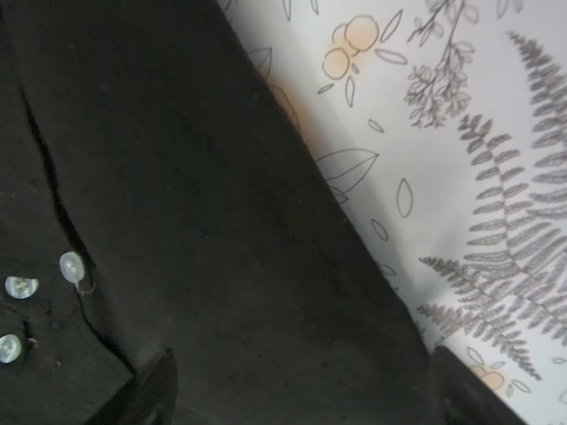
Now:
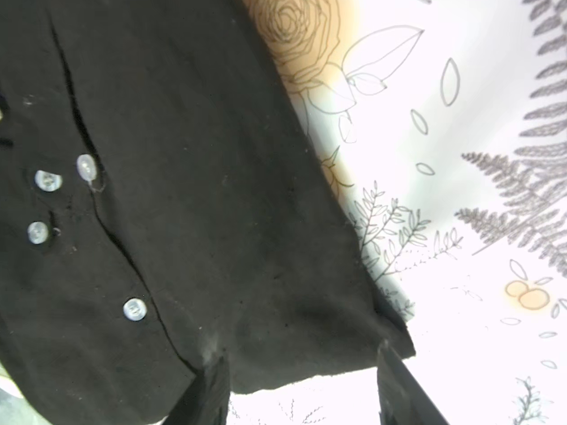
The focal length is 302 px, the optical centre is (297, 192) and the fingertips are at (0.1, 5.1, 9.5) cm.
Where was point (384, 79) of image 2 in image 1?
[346, 192]
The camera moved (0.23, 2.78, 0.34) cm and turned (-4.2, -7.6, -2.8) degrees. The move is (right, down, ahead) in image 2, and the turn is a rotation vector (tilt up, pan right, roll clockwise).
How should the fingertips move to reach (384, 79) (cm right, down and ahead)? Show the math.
In image 1: (346, 192)
Lens distortion: small
Without the rotation = (346, 192) rotated by (4.2, 7.6, 2.8) degrees = (389, 173)
Shift in y = 173 - 79 = 94 px
Pixels from centre = 173 - 192 = -19 px
Depth = (focal length × move down - pixels from centre × move ahead) / shift = (302 × 2.78 - (-19) × 0.34) / 94 = (839.56 - (-6.46)) / 94 = 846.02 / 94 = 9.0 cm
Right of the camera ≈ 2.6 cm
Down from the camera ≈ -3.1 cm
From the fingertips = (right, down, depth) - fingertips = (2.6, -3.1, 9.0) - (0.1, 5.1, 9.5) = (2.5, -8.2, -0.5) cm
Between the fingers? no
